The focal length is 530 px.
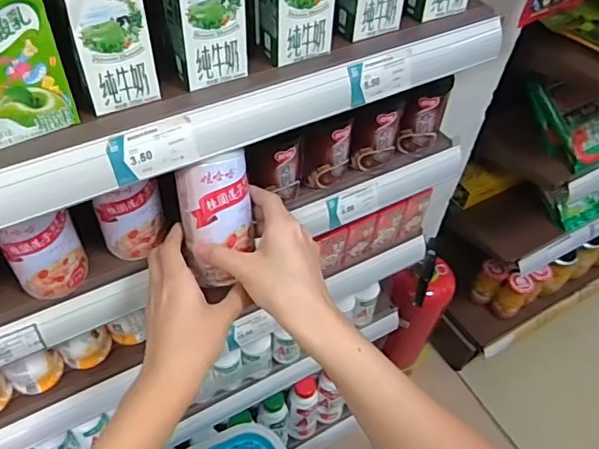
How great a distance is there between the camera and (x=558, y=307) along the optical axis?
1391mm

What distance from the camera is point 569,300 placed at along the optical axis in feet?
4.595

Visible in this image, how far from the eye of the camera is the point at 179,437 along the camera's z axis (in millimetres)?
920

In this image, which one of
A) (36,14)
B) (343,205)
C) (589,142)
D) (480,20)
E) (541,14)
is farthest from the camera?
(589,142)

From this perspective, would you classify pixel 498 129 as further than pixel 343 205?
Yes

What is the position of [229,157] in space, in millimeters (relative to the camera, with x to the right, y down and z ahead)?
(-63, -60, 466)

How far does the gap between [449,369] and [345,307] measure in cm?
60.8

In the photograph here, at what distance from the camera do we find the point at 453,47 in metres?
0.533

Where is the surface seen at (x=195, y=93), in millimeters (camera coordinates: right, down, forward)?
(-89, -111, 437)

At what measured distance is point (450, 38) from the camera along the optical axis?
52.2 centimetres

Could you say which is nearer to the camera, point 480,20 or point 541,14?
point 480,20

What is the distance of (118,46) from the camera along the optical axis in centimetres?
37.9

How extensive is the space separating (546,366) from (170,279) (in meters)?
1.287

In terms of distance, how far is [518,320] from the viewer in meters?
1.333

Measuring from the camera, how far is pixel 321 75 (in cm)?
46.5

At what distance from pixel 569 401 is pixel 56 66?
1.509 meters

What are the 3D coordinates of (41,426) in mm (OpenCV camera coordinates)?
(-338, 264, 677)

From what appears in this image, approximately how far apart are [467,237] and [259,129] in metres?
0.820

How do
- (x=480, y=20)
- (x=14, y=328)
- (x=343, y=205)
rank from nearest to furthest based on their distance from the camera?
(x=14, y=328) → (x=480, y=20) → (x=343, y=205)

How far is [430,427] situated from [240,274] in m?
0.186

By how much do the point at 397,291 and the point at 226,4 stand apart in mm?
823

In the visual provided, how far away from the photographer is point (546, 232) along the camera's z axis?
116.3cm

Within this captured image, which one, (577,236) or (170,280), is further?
(577,236)
